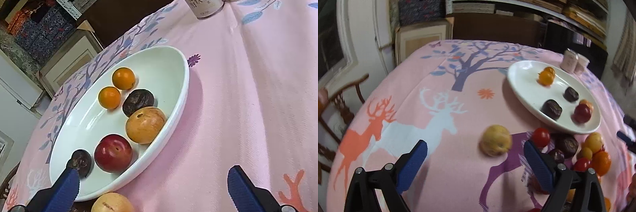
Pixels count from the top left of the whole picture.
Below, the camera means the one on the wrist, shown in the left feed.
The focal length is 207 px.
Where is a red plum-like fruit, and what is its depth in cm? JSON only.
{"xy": [113, 153], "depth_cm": 20.1}
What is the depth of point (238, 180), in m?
0.096
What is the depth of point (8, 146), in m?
1.177
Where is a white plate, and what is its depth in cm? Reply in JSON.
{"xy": [170, 65], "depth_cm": 28.1}
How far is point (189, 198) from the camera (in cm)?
16.1
